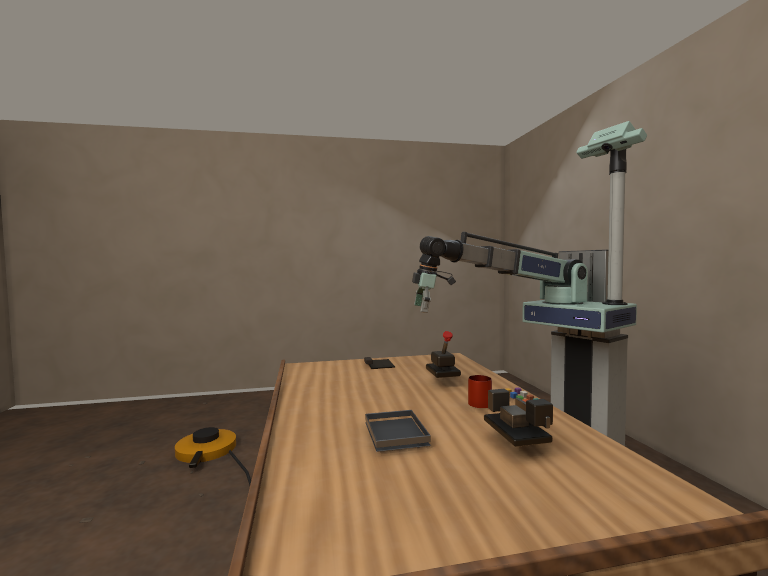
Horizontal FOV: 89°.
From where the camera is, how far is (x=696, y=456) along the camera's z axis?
228.8 centimetres

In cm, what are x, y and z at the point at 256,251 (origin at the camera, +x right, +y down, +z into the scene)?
(-127.6, -36.5, 389.0)

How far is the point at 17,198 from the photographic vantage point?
3462 mm

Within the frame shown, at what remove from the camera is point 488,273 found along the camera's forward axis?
440.2cm

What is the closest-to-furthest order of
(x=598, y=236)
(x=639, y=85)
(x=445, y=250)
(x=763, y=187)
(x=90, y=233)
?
(x=445, y=250) → (x=763, y=187) → (x=639, y=85) → (x=598, y=236) → (x=90, y=233)

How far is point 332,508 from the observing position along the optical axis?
2.425 ft

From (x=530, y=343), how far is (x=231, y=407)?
2.926 metres

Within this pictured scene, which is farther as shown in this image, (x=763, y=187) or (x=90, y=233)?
(x=90, y=233)

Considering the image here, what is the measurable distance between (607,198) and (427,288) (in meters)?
2.273

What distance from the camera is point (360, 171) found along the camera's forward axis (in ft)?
13.290

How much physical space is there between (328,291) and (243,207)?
118.0cm

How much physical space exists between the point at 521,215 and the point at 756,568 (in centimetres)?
372.2

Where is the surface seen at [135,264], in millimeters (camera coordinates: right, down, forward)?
(-2352, -222, 3680)

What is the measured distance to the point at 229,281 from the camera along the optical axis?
3856 millimetres

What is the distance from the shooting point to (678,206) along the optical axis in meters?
2.359

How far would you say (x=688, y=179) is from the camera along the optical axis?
2.294m

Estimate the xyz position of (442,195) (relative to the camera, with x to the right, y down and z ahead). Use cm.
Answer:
(63.8, -100.9, 424.2)

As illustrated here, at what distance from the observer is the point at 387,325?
4202mm

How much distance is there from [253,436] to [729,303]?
3.075 metres

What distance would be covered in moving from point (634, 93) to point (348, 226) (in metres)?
2.602

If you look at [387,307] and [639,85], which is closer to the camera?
[639,85]

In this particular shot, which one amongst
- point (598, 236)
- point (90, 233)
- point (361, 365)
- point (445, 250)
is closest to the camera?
point (445, 250)

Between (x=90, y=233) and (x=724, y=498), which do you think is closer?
(x=724, y=498)
